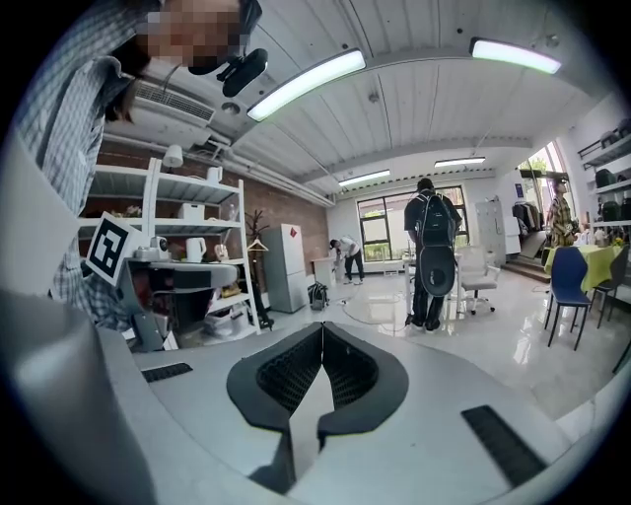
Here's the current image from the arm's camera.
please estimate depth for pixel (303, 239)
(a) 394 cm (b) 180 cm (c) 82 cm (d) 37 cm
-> (a) 394 cm
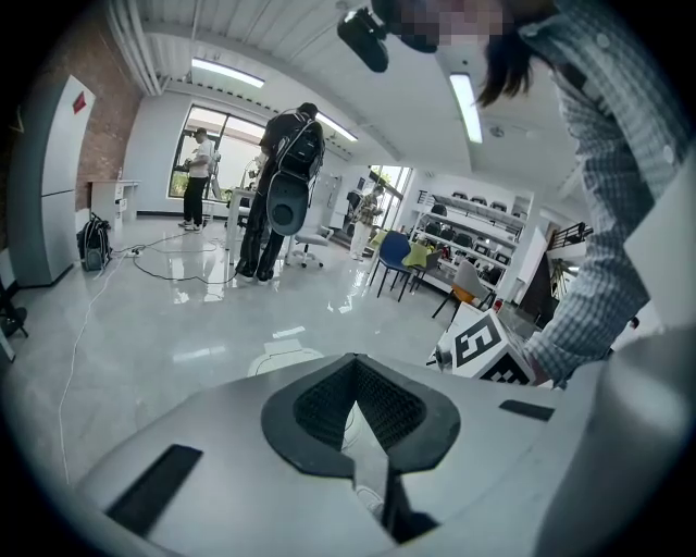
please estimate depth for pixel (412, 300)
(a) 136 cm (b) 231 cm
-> (b) 231 cm
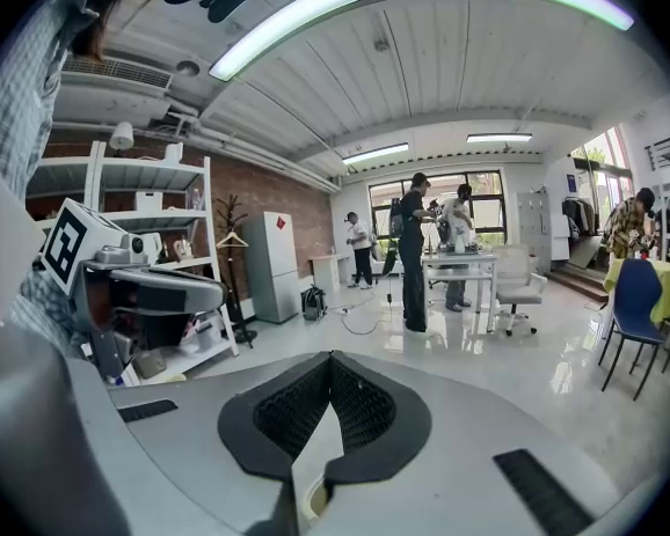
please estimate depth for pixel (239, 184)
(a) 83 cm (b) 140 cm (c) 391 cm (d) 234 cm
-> (d) 234 cm
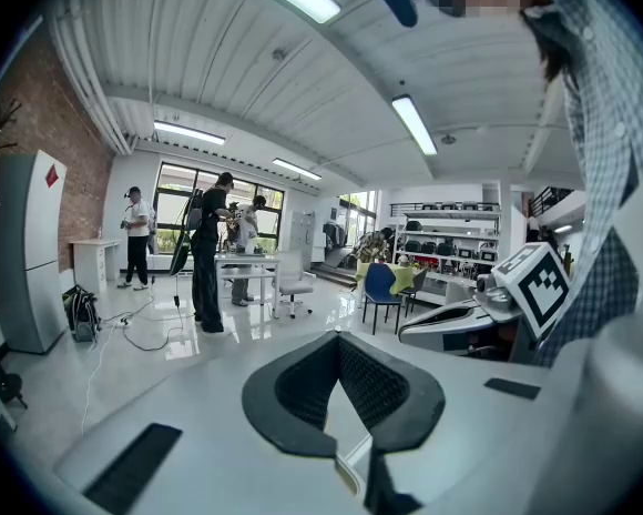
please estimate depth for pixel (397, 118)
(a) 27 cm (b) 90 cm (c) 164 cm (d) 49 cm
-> (c) 164 cm
